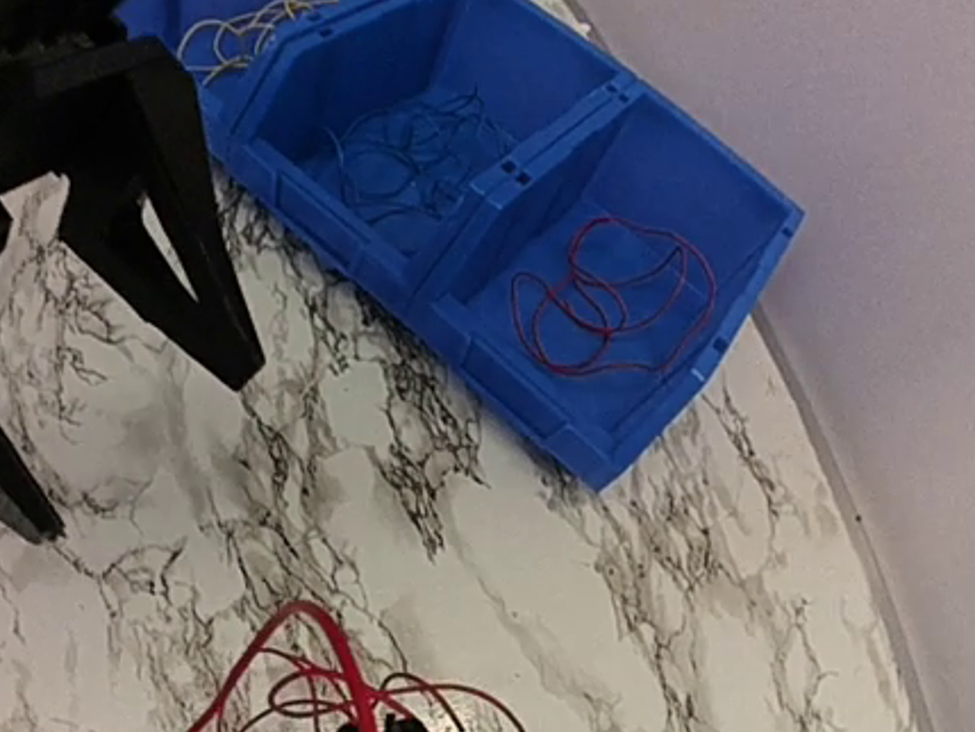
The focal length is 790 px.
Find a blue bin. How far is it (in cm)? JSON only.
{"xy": [644, 164], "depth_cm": 53.8}
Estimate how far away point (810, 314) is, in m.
0.553
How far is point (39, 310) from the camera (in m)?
0.434
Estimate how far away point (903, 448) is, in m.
0.474
